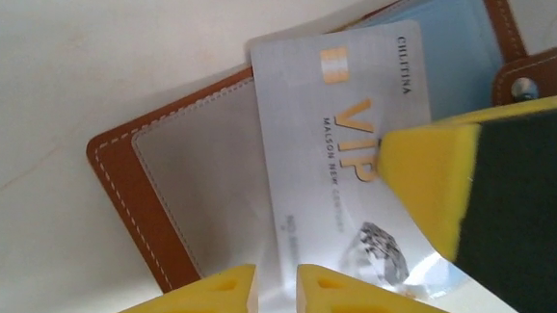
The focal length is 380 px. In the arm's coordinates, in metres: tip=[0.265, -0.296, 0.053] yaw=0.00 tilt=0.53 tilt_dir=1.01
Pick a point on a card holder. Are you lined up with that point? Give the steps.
Card holder: at (177, 258)
Where the gripper would land: (244, 244)
Error right in the picture ≈ -0.023 m
Error up in the picture ≈ -0.003 m
Picture right, in the arm's axes = (cos(yaw), sin(yaw)) = (cos(0.00), sin(0.00)) = (1.000, 0.000)
Picture up, in the arm's axes = (-sin(yaw), cos(yaw)) = (0.000, 1.000)
Move = error right * picture right + error up * picture up = -0.023 * (1.000, 0.000) + (-0.003) * (0.000, 1.000) = (-0.023, -0.003) m
New position = tip + move = (0.265, -0.296) + (-0.023, -0.003) = (0.242, -0.299) m
Length of the move = sqrt((-0.023)^2 + (-0.003)^2) = 0.023 m
Lined up (within 0.02 m)? 0.023 >= 0.02, so no
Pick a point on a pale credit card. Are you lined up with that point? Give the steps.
Pale credit card: at (333, 90)
Where the gripper would land: (244, 244)
Error right in the picture ≈ 0.030 m
Error up in the picture ≈ 0.053 m
Picture right, in the arm's axes = (cos(yaw), sin(yaw)) = (cos(0.00), sin(0.00)) = (1.000, 0.000)
Picture up, in the arm's axes = (-sin(yaw), cos(yaw)) = (0.000, 1.000)
Move = error right * picture right + error up * picture up = 0.030 * (1.000, 0.000) + 0.053 * (0.000, 1.000) = (0.030, 0.053) m
New position = tip + move = (0.265, -0.296) + (0.030, 0.053) = (0.295, -0.243) m
Length of the move = sqrt(0.030^2 + 0.053^2) = 0.061 m
Lined up (within 0.02 m)? 0.061 >= 0.02, so no
